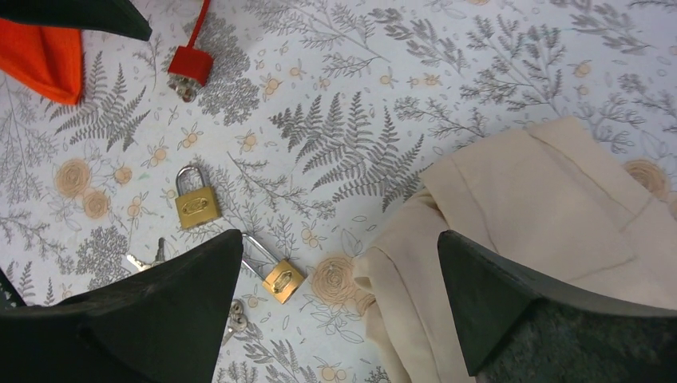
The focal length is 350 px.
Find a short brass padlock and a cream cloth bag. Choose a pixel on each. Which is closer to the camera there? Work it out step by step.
Short brass padlock: at (198, 209), depth ~ 31.5 cm
Cream cloth bag: at (532, 191), depth ~ 24.4 cm
Compare the depths: 24.4 < 31.5
Closer to the camera: cream cloth bag
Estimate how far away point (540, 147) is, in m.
0.258
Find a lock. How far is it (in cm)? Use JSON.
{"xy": [283, 281], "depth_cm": 29.5}
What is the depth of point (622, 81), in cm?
29.5
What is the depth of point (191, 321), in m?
0.100
